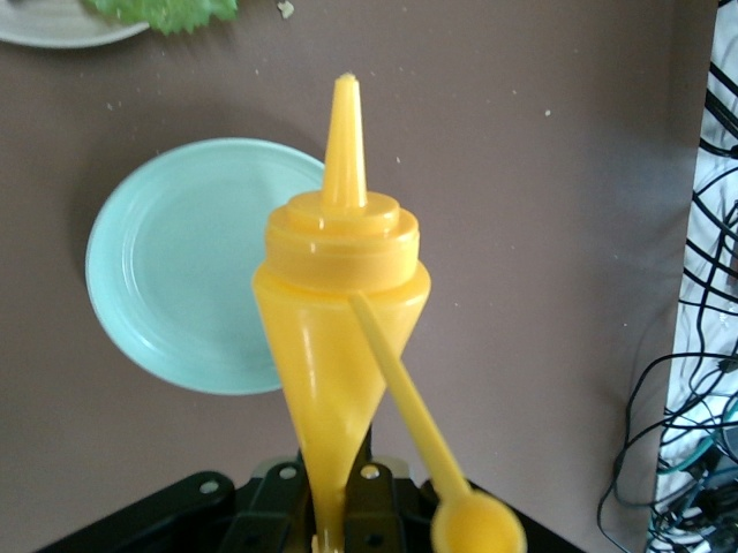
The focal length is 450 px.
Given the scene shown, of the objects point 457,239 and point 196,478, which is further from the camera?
point 457,239

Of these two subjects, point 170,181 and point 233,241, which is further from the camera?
point 233,241

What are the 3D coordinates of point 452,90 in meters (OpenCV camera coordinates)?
(0.058, -0.136, 0.320)

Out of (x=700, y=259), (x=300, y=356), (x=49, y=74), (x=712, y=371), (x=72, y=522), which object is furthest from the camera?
(x=712, y=371)

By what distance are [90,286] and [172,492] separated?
0.229 meters

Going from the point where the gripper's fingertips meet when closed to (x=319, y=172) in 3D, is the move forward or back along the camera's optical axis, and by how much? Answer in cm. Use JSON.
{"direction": "forward", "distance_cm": 13.5}

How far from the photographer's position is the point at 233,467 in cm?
42.8

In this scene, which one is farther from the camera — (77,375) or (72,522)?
(72,522)

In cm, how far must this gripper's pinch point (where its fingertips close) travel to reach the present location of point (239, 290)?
20.5

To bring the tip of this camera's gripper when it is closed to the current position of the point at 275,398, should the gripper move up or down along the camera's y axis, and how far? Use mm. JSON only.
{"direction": "down", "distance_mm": 49}

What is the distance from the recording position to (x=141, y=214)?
0.952 feet

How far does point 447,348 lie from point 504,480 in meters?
0.251

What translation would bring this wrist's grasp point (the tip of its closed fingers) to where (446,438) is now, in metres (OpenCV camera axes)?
(0.094, 0.118, 0.332)

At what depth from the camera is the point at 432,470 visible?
7.8 cm

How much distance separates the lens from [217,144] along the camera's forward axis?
0.267 metres

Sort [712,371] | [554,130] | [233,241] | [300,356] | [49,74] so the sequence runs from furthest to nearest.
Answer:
[712,371], [554,130], [233,241], [49,74], [300,356]

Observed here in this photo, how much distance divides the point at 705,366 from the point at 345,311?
2.042 feet

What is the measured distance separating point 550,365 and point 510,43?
33.0cm

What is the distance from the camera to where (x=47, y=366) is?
0.331 meters

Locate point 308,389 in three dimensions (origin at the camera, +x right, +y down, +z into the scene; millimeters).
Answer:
(-16, 28, 113)

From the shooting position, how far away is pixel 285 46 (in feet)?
0.908

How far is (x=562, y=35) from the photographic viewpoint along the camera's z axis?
12.75 inches

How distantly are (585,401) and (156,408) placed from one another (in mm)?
471

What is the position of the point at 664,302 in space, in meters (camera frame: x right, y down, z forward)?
(0.327, 0.027, 0.494)

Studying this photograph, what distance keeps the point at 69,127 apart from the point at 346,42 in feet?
0.581

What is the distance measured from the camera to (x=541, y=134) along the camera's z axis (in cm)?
35.6

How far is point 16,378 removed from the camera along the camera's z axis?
12.94 inches
